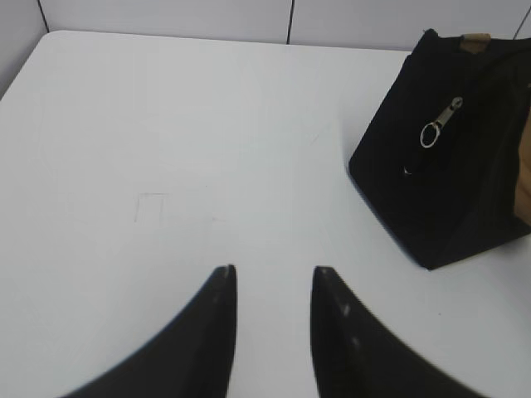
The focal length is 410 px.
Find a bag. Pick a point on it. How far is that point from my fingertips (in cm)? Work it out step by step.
Where the fingertips would meet: pixel (275, 297), depth ≈ 12.0 cm
Bag: pixel (434, 165), depth ≈ 34.2 cm
Ahead = object depth - fingertip depth = 34.2 - 12.0 = 22.2 cm
Right of the fingertips ≈ 13.7 cm
Down from the fingertips ≈ -5.1 cm
Total distance = √(ahead² + right² + down²) = √(22.2² + 13.7² + (-5.1)²) = 26.6 cm
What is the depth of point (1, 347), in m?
0.314
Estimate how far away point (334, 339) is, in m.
0.087
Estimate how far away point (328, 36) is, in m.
0.644
